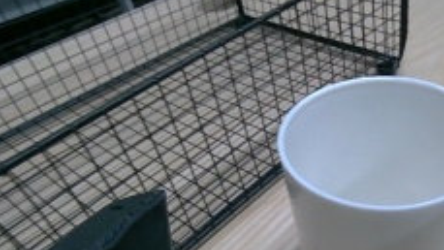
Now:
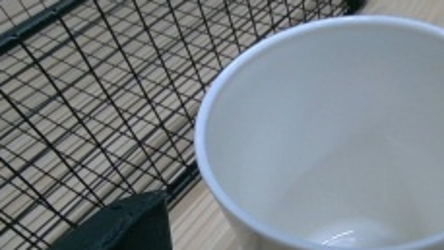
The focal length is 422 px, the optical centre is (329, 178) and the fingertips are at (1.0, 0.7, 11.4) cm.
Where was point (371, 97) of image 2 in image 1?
[391, 135]
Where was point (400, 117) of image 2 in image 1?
[412, 151]
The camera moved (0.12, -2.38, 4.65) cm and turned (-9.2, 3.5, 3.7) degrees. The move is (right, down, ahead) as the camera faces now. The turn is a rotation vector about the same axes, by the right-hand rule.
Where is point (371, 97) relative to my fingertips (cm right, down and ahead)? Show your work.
Same point in image 1: (391, 135)
Lens distortion: small
With the camera's turn undone = (391, 135) rotated by (9.2, -3.5, -3.7) degrees = (361, 62)
Parallax in y = 62 - 97 = -35 px
Pixels from centre = 62 - 178 = -116 px
Depth = (focal length * move down - pixels from centre * move ahead) / parallax = (422 * (-2.38) - (-116) * 4.65) / (-35) = (-1004.36 - (-539.4)) / (-35) = -464.96 / (-35) = 13.3 cm
Right of the camera = (x - centre x) * depth / focal length = (371 - 329) * 13.3 / 422 = 1.3 cm
Down from the camera = (y - centre y) * depth / focal length = (97 - 178) * 13.3 / 422 = -2.6 cm
From the fingertips = (right, down, depth) - fingertips = (1.3, -2.6, 13.3) - (1.0, 0.7, 11.4) = (0.3, -3.3, 1.9) cm
Would the fingertips close on that exact spot? no
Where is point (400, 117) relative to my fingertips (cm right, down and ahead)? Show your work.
Same point in image 1: (412, 151)
Lens distortion: small
With the camera's turn undone = (412, 151) rotated by (9.2, -3.5, -3.7) degrees = (383, 78)
Parallax in y = 78 - 117 = -39 px
Pixels from centre = 78 - 178 = -100 px
Depth = (focal length * move down - pixels from centre * move ahead) / parallax = (422 * (-2.38) - (-100) * 4.65) / (-39) = (-1004.36 - (-465)) / (-39) = -539.36 / (-39) = 13.8 cm
Right of the camera = (x - centre x) * depth / focal length = (400 - 329) * 13.8 / 422 = 2.3 cm
Down from the camera = (y - centre y) * depth / focal length = (117 - 178) * 13.8 / 422 = -2.0 cm
From the fingertips = (right, down, depth) - fingertips = (2.3, -2.0, 13.8) - (1.0, 0.7, 11.4) = (1.3, -2.7, 2.4) cm
Would the fingertips close on that exact spot? no
